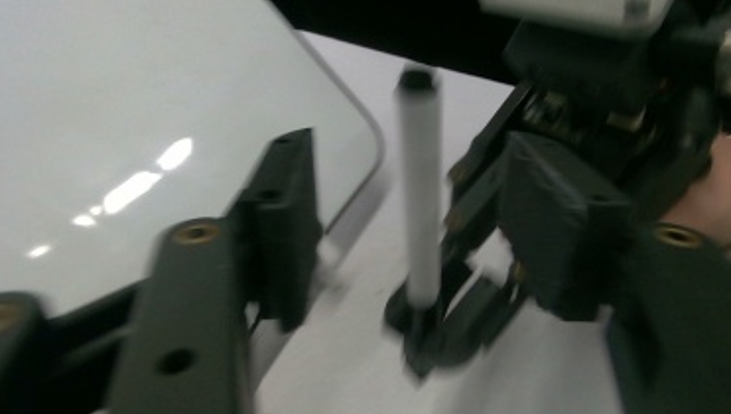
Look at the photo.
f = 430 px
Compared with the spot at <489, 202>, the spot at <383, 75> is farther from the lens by 29.4 centimetres.
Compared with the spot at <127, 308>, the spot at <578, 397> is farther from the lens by 15.3 centimetres.
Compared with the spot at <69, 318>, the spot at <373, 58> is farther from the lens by 42.3 centimetres.
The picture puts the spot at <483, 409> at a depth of 22.3 centimetres.
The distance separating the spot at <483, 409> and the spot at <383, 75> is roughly 35.2 centimetres.
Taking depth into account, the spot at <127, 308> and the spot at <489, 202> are 13.5 centimetres apart.
